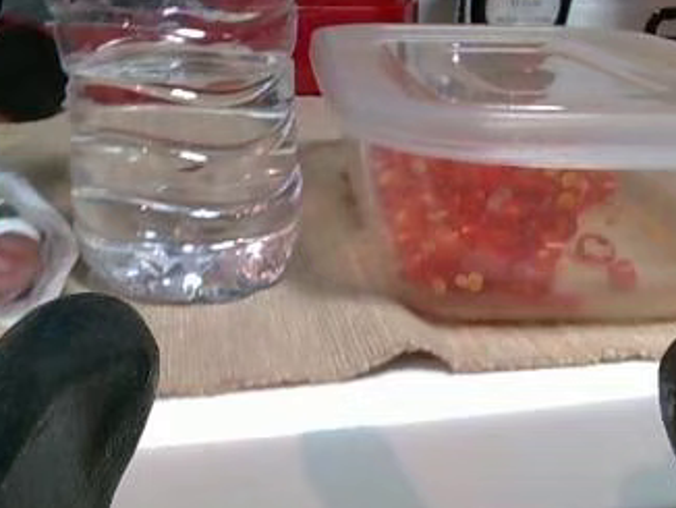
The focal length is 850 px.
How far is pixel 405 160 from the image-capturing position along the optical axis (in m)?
0.198

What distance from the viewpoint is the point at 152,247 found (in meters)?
0.219

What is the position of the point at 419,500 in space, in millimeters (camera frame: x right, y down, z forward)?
(18, 56, 189)

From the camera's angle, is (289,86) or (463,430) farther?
(289,86)

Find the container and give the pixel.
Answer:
(585, 171)

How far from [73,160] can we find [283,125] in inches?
2.18

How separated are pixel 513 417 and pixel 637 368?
3.7 centimetres

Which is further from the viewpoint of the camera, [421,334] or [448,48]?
[448,48]

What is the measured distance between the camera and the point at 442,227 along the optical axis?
0.203m

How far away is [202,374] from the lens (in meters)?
0.194

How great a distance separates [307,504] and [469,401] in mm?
42

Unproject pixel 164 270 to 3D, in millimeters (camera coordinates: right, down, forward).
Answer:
(-45, 5, 220)

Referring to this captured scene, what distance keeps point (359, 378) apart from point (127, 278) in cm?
7.0

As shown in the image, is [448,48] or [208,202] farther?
[448,48]

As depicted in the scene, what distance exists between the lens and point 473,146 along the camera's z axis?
6.95 inches

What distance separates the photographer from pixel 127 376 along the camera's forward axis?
9.1 centimetres

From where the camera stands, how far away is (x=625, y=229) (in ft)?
0.668

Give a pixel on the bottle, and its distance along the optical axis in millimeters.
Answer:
[173, 86], 205 millimeters

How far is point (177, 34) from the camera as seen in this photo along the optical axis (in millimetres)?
200
